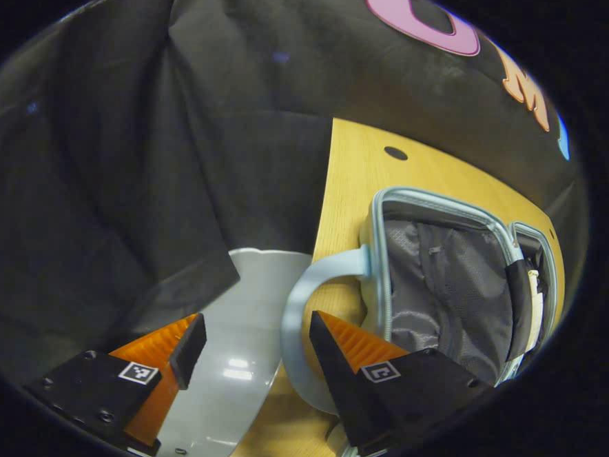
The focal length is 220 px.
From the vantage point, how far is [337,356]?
0.280ft

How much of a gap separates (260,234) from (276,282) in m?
0.27

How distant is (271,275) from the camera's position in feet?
3.34

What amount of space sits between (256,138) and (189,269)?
58.5 cm

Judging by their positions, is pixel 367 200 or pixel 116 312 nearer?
pixel 367 200

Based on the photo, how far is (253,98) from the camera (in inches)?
17.41

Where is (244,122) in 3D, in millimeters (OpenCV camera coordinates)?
(-140, -313, 494)

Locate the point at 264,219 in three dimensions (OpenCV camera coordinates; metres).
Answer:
(-0.158, -0.040, 0.856)

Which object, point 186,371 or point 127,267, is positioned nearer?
point 186,371

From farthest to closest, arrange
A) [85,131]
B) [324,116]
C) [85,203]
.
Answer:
1. [324,116]
2. [85,203]
3. [85,131]

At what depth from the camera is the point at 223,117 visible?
1.526ft

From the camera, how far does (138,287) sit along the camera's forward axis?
55.0 cm

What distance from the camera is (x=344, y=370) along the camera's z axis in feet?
0.24

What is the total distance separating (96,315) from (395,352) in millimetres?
711

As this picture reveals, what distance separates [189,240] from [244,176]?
0.967 feet

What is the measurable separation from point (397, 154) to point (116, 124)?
0.58 metres

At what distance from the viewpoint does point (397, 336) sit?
0.15 m

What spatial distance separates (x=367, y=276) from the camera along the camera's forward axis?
179 mm

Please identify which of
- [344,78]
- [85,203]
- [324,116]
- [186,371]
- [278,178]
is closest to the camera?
[186,371]

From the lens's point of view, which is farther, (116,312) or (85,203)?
(116,312)

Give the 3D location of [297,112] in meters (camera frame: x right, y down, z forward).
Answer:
(-0.003, -0.335, 0.492)

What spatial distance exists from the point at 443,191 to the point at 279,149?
0.45 meters

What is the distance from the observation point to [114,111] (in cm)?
23.6
